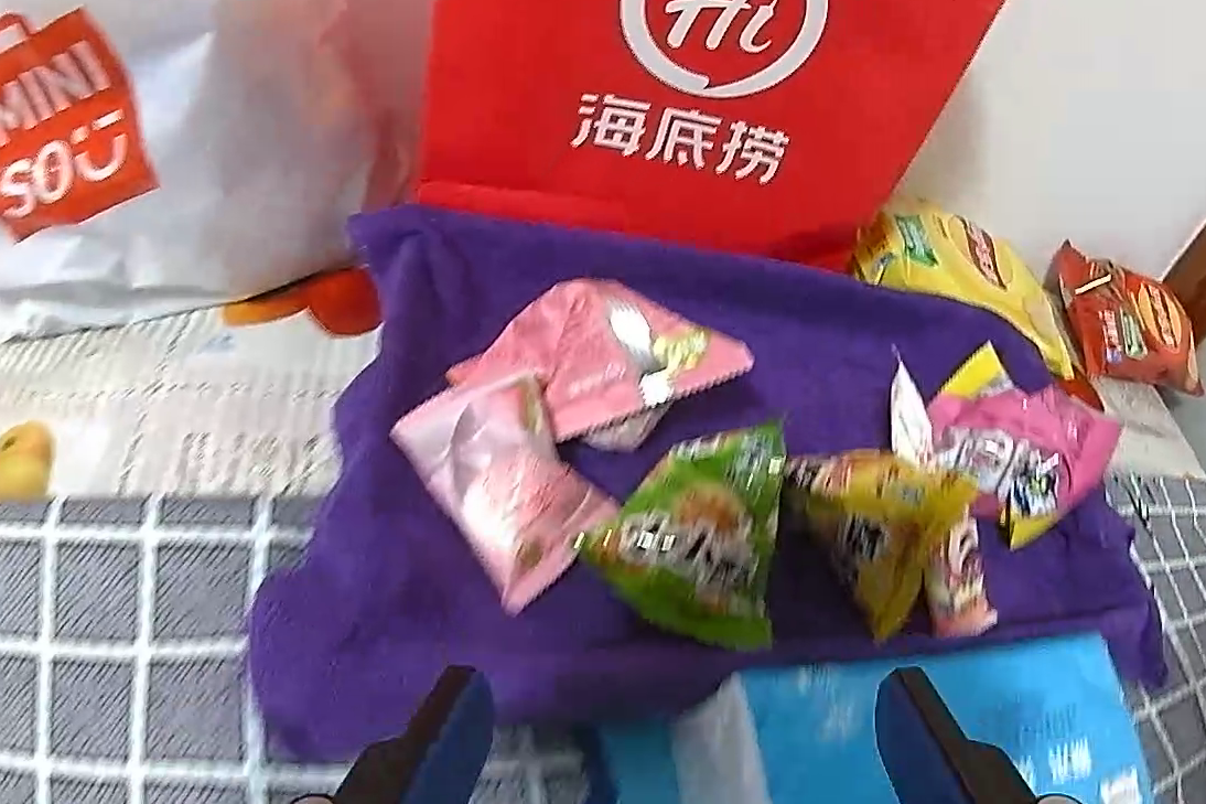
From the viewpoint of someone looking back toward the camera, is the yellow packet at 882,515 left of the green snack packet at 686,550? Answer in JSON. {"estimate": "yes"}
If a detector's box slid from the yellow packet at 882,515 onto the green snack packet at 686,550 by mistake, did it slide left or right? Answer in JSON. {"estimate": "left"}
